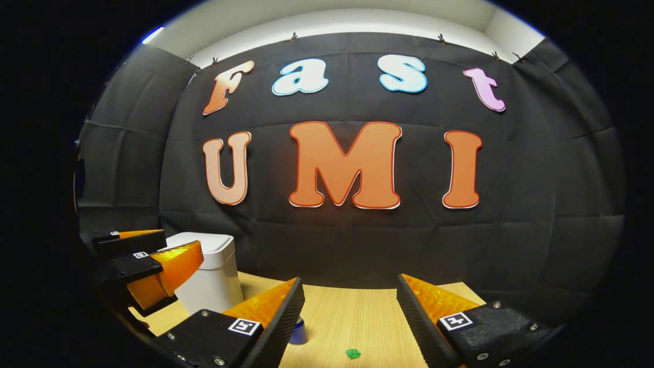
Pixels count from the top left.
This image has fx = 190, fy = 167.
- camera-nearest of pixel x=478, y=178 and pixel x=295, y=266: pixel x=478, y=178
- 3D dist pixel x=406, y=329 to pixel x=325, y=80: 103.3 cm
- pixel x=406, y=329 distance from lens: 36.3 cm
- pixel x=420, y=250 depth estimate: 58.9 cm
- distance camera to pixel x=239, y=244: 71.3 cm
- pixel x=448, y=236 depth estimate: 56.5 cm
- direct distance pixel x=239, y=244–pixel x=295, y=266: 26.6 cm
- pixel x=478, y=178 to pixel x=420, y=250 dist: 38.4 cm
